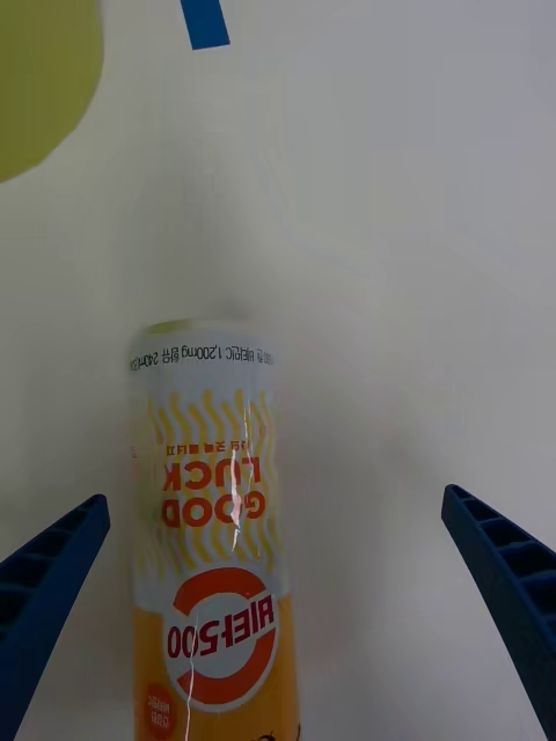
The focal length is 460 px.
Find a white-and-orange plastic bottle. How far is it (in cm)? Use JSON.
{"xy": [214, 521], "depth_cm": 13.0}
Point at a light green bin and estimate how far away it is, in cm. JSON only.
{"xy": [41, 81], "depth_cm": 20.3}
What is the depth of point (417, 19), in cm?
23.2
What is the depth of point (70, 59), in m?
0.208
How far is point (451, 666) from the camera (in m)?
0.177
